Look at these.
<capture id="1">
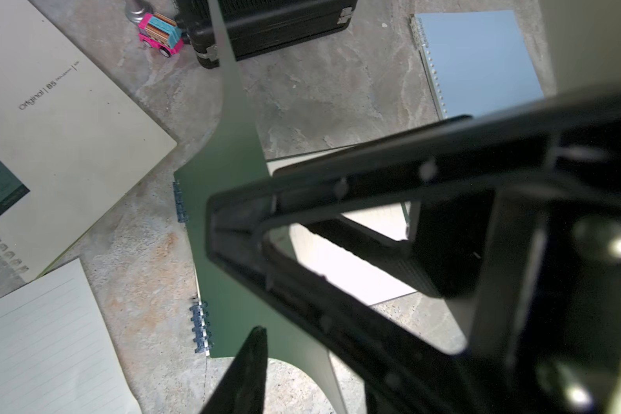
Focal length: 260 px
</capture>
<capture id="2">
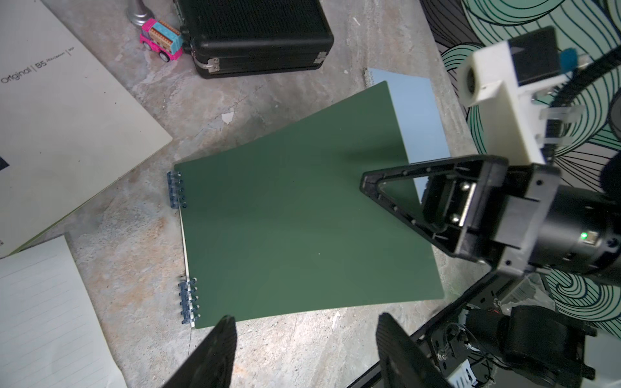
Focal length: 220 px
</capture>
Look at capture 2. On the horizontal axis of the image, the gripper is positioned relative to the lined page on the right.
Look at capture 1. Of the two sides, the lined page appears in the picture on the left.
